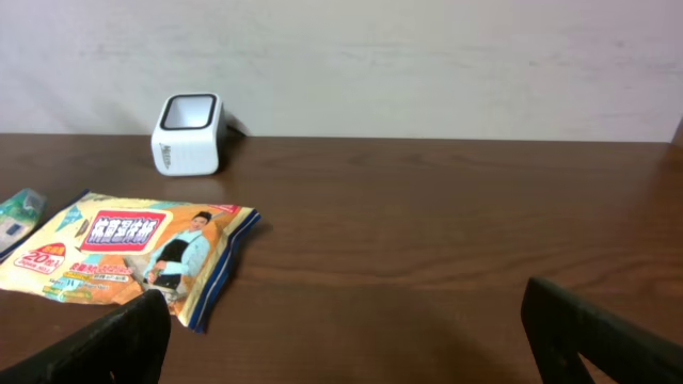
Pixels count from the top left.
<question>To centre the white barcode scanner in the photo, should the camera be panned right or left?</question>
<answer>left</answer>
<question>Should someone behind the camera, looking the same way, grab the printed snack pouch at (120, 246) with their right or left hand to avoid reaching across their body?</question>
<answer>left</answer>
<question>Seen from the wrist camera, should the robot steer its gripper right or left to retreat from the white barcode scanner?</question>
<answer>right</answer>
<question>If the image is revealed gradually from the bottom up, which of the printed snack pouch or the white barcode scanner appears first?</question>
<answer>the printed snack pouch</answer>
<question>Sweeping a ruler's edge top-to-bottom across the picture, which object does it meet first, the printed snack pouch or the white barcode scanner?</question>
<answer>the white barcode scanner</answer>
